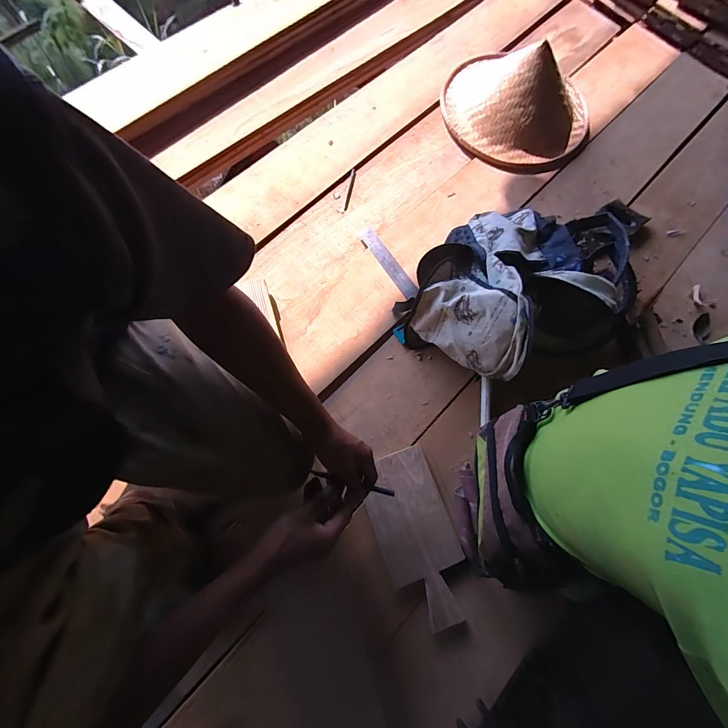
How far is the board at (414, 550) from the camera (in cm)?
61.1
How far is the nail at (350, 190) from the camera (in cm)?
85.6
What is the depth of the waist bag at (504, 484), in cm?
49.9
